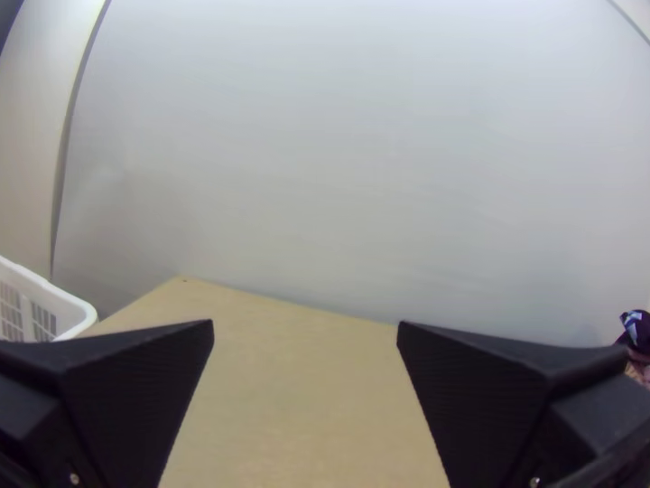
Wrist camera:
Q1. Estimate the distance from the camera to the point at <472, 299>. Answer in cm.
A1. Approx. 60.7 cm

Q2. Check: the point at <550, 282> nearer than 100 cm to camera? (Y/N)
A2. Y

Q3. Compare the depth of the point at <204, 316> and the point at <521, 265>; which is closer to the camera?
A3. The point at <204, 316>

